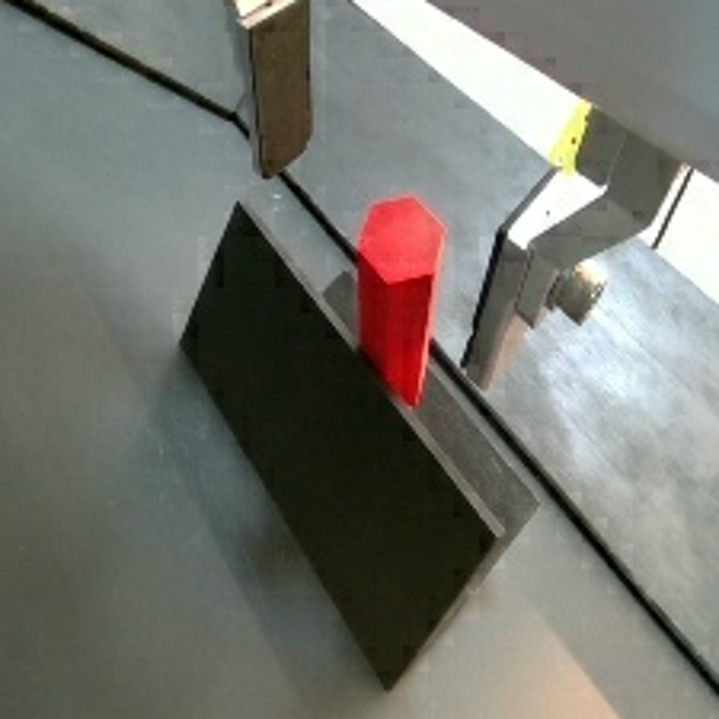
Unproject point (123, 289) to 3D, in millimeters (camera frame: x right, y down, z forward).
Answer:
(-92, -20, 190)

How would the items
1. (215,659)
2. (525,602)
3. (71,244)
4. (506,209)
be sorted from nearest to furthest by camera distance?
(215,659), (71,244), (525,602), (506,209)

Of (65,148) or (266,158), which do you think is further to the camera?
(65,148)

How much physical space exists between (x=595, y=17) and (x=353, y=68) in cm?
49.8

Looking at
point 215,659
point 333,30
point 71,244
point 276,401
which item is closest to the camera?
point 215,659

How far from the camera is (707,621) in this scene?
0.31 m

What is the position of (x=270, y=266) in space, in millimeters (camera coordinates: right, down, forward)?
(-30, -23, 167)

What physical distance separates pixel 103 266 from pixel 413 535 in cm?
14.1

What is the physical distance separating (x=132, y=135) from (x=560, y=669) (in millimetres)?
313

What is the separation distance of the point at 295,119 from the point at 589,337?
30.6 centimetres

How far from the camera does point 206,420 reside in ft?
0.56

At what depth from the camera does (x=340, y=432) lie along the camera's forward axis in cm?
15.2

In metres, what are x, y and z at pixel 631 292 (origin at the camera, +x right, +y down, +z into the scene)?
(0.216, -0.040, 0.402)

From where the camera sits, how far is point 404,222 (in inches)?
5.04

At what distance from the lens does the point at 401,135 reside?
480 millimetres

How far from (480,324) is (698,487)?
0.30 metres

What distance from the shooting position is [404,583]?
141 mm

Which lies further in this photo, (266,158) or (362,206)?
(362,206)

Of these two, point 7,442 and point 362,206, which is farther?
point 362,206

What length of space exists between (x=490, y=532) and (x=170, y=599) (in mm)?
80

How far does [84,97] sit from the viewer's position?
0.972ft

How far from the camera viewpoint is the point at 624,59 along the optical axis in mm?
66

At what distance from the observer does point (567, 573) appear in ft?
0.90
